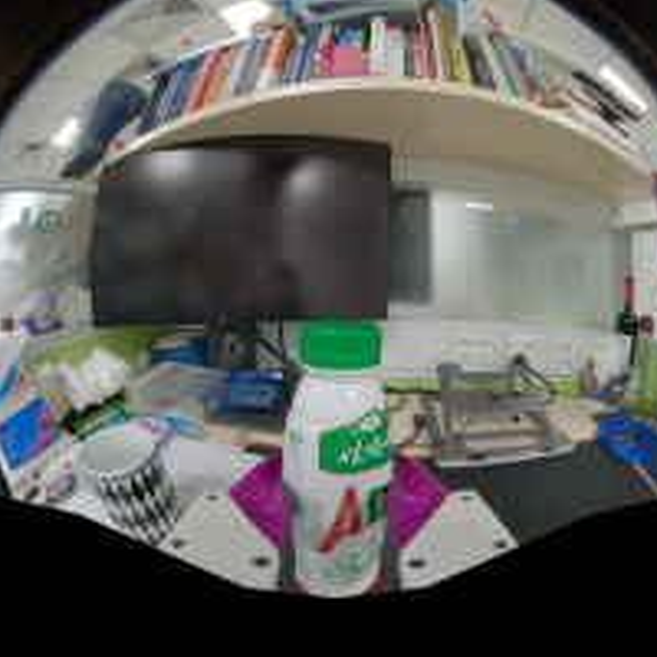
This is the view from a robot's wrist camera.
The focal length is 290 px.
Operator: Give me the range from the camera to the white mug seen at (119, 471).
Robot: 137mm from the camera.
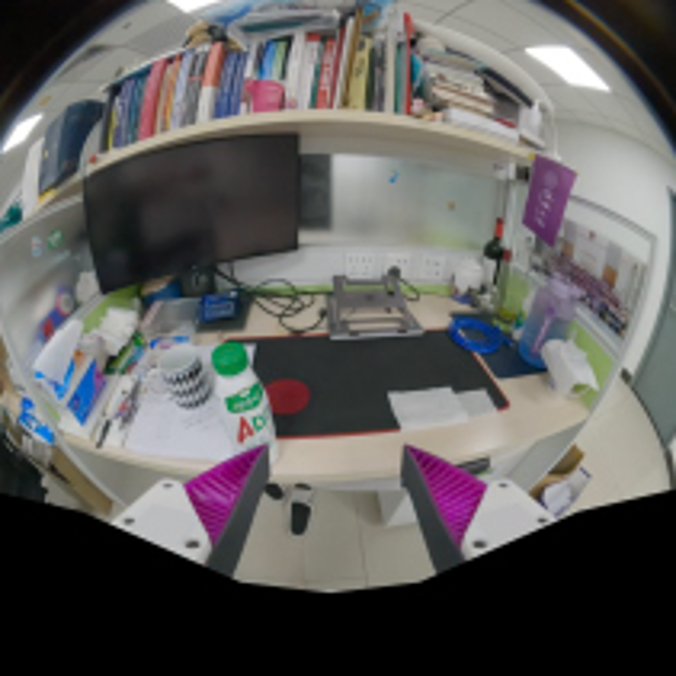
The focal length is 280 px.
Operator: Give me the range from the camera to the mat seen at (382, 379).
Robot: 549mm from the camera.
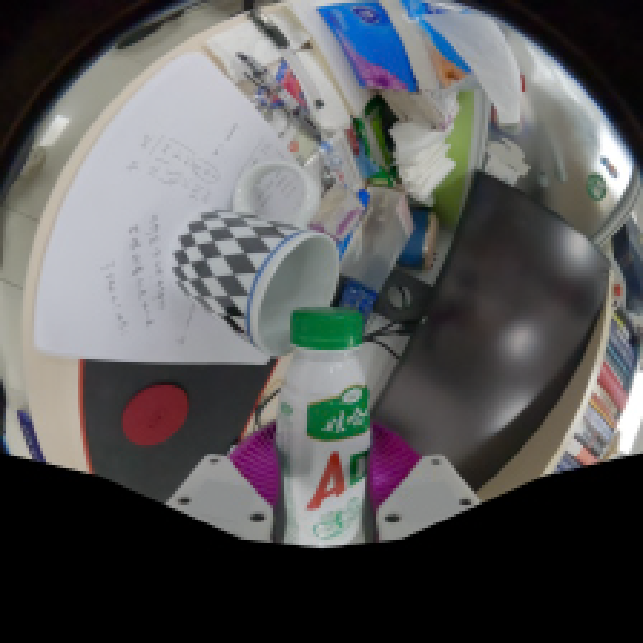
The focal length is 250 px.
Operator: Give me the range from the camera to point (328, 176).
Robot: 241mm from the camera.
